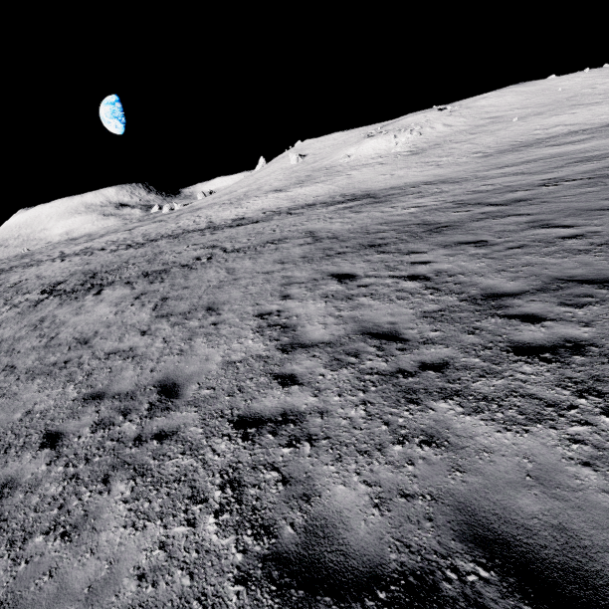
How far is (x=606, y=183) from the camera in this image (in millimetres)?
12423

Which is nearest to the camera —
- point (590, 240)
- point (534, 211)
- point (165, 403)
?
point (165, 403)

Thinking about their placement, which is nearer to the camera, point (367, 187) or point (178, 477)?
point (178, 477)

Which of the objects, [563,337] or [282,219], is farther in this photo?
[282,219]

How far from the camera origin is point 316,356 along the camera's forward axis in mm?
5797

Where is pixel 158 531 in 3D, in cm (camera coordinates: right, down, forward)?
(-149, 233, 327)

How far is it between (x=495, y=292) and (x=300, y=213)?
72.4ft

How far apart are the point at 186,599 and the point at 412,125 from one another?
2294 inches

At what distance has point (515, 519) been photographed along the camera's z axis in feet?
8.22

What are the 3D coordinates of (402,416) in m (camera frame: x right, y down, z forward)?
(1.21, 1.38, 3.89)

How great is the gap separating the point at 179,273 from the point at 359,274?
10226 millimetres

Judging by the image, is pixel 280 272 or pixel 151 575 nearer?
pixel 151 575

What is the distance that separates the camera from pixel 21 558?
340cm

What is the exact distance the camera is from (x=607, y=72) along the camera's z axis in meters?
50.5

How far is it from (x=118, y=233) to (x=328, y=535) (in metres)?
69.4

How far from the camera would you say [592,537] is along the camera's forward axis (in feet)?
7.41

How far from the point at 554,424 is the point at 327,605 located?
2.76m

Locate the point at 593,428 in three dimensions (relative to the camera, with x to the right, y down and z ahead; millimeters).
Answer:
(2851, 1220, 3082)

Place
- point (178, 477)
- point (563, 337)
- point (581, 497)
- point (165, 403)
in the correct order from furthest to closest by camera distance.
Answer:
1. point (165, 403)
2. point (563, 337)
3. point (178, 477)
4. point (581, 497)

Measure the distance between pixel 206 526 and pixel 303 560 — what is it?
111cm

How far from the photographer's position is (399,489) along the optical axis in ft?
9.92

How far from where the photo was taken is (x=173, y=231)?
1557 inches

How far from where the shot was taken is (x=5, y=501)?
14.1ft
